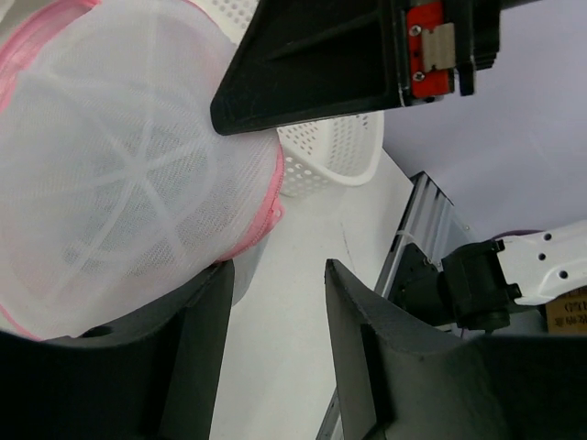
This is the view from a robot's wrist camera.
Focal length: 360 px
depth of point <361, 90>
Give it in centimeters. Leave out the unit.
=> 11.2
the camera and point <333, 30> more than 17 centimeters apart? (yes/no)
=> no
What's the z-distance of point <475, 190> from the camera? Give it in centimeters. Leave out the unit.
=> 64.4
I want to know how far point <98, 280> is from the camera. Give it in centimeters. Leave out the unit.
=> 14.4
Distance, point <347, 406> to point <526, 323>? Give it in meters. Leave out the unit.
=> 0.738
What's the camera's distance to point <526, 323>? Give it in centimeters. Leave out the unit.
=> 67.7
